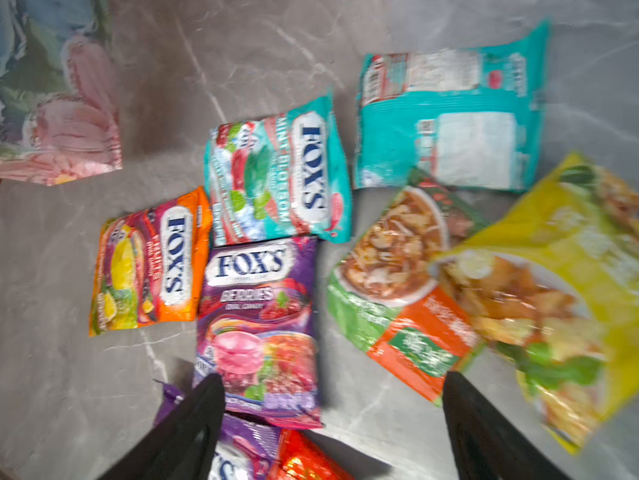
> Approach-axis distance from fingertips to the snacks, please.
Roughly 4.4 inches.
> L/R offset to the snacks from the tips?
Left by 2.5 inches.
